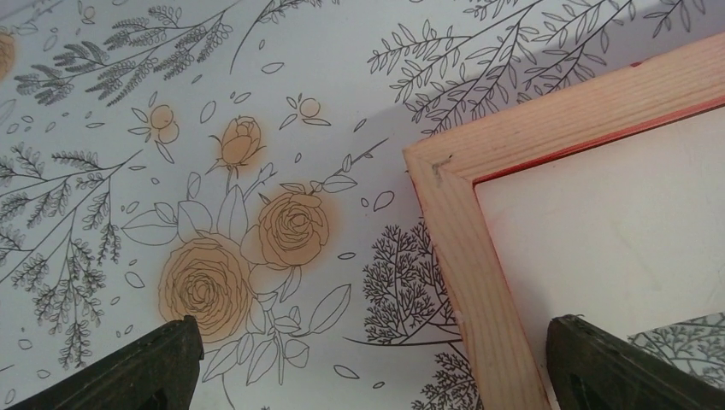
Point (26,334) or the white mat at (598,222), which one's closer?
the white mat at (598,222)
i need the depth for point (303,379)
(in inches)
5 inches
Tell me: point (463,176) or point (362,149), which is nearer the camera?
point (463,176)
Tell me the distance from the viewpoint to point (76,141). (in inches)
6 inches
Of point (191,360) and point (269,218), is the latter farther from the camera?
yes
Kindly provide the distance between point (26,334) and the white mat at (598,222). (in inches)
8 inches
